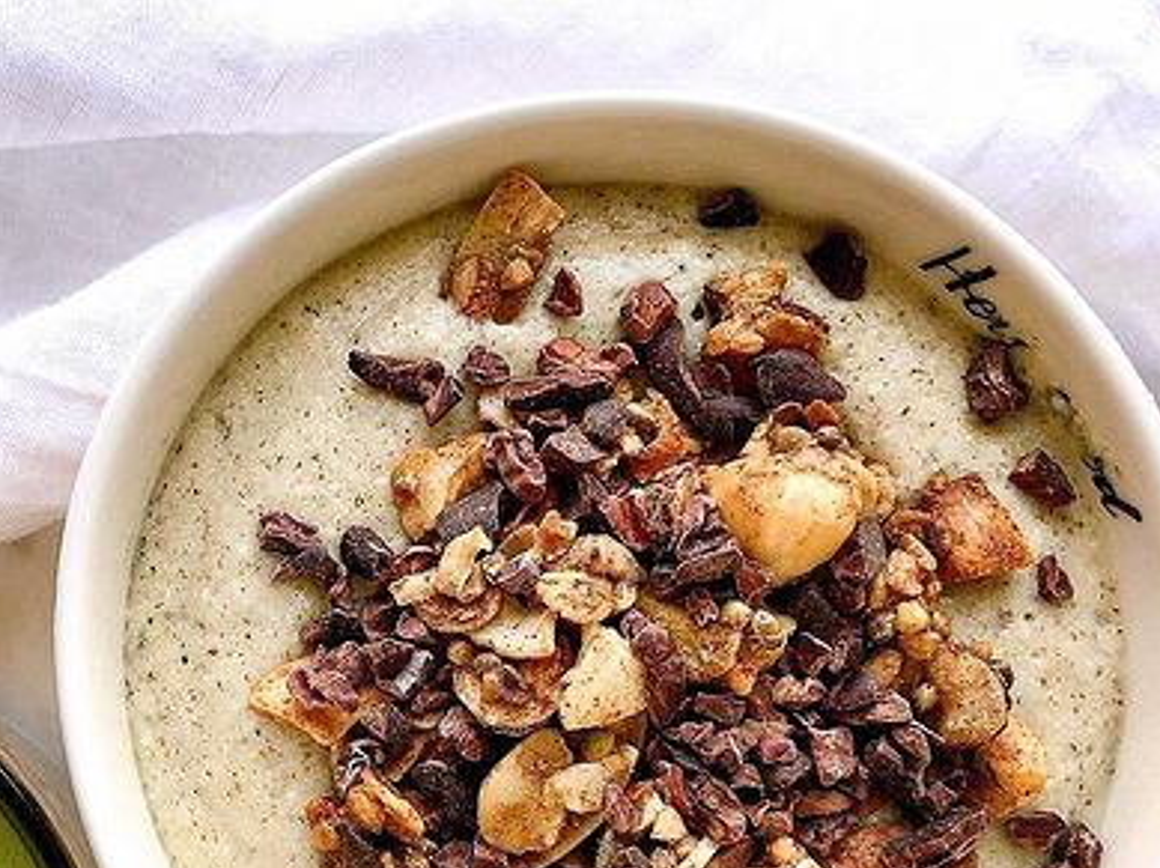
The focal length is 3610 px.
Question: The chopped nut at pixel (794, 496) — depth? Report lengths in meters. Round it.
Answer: Roughly 0.40 m.

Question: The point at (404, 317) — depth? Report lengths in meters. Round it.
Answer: Roughly 0.42 m.

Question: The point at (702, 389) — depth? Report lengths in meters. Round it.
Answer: Roughly 0.41 m.

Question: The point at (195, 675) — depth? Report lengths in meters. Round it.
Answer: Roughly 0.42 m.

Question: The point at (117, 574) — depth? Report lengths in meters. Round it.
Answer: Roughly 0.42 m.

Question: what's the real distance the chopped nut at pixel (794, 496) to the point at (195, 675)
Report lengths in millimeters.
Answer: Roughly 72 mm.

